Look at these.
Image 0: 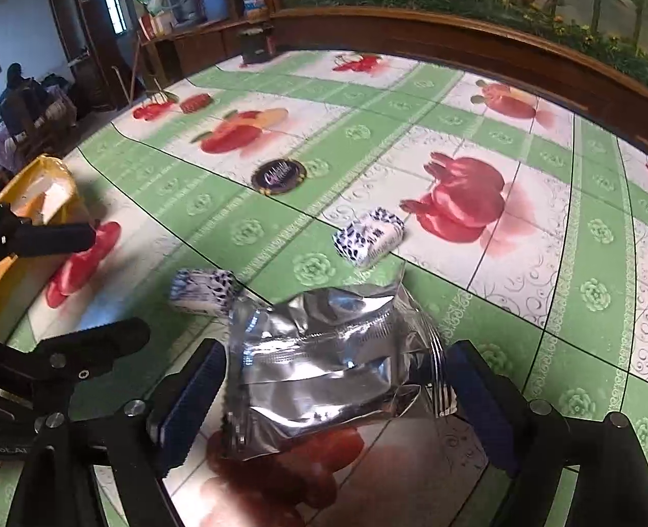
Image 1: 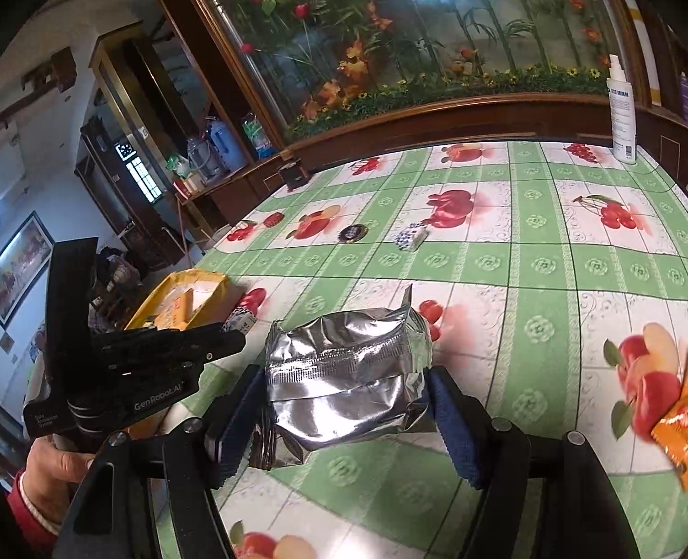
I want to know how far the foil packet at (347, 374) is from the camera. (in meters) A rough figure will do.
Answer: ~0.11m
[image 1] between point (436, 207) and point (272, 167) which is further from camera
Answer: Point (272, 167)
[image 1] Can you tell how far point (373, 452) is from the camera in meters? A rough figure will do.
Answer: ~0.15m
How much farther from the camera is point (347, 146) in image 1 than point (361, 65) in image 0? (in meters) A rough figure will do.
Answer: 0.89m
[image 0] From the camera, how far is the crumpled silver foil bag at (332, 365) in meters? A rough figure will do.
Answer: ~0.10m
